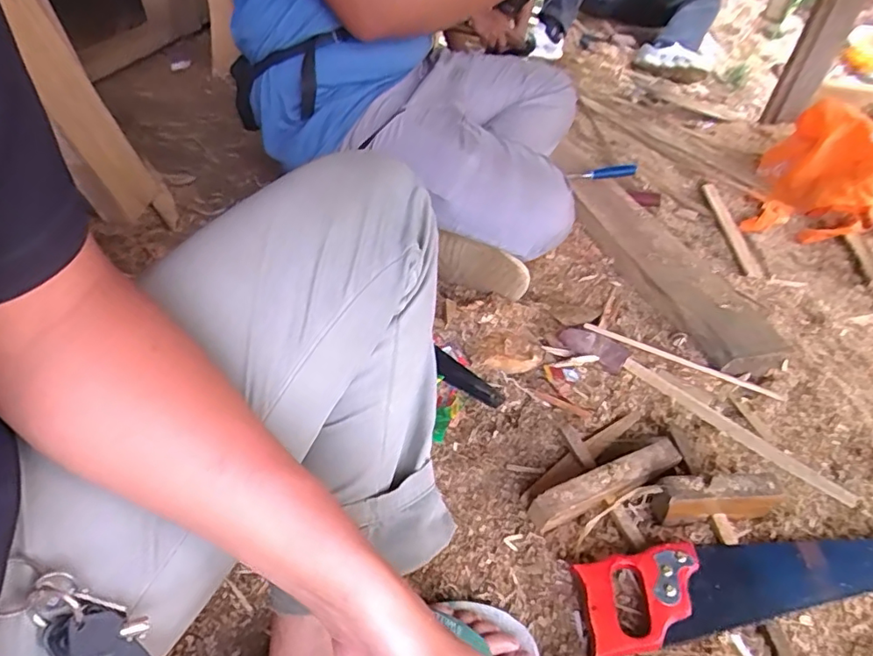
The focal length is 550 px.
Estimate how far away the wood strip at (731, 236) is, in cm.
119.9
